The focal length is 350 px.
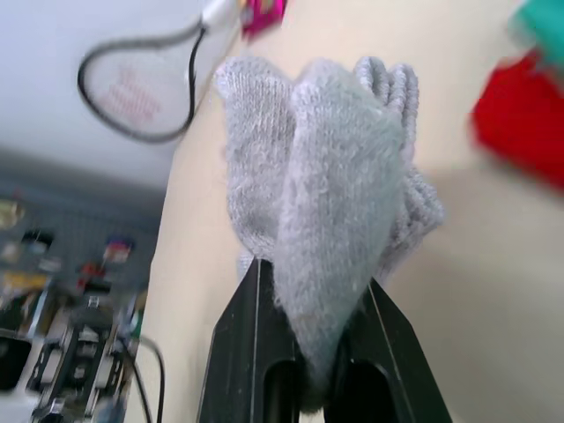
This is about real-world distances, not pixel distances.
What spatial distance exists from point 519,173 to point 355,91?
110 mm

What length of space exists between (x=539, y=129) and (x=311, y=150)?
11.7 centimetres

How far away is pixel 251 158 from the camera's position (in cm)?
8.2

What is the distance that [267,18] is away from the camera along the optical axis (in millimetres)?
502

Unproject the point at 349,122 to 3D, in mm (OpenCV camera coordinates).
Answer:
(12, -15, 60)

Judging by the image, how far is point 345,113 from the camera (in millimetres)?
61

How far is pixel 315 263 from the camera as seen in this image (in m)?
0.058

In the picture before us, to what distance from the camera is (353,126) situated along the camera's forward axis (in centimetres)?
6.0

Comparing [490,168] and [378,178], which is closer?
[378,178]

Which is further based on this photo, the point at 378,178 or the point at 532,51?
the point at 532,51

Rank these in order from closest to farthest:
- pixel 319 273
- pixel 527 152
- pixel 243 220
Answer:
pixel 319 273 → pixel 243 220 → pixel 527 152

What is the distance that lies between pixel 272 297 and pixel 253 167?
3.2 centimetres

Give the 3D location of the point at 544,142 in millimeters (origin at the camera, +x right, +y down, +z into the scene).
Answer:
(97, -24, 126)

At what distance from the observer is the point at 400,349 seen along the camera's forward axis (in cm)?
5.8

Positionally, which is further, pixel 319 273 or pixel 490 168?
pixel 490 168

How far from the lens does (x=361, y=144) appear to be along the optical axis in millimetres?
60

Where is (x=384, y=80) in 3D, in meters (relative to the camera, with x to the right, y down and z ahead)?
(0.027, -0.034, 0.091)

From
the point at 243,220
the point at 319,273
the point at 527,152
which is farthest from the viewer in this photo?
the point at 527,152

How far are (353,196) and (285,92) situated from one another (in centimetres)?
3.7

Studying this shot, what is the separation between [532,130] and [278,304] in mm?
127

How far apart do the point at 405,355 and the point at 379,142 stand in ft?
0.121

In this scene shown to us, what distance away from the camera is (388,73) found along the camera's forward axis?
0.095 m

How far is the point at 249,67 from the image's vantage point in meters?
0.085
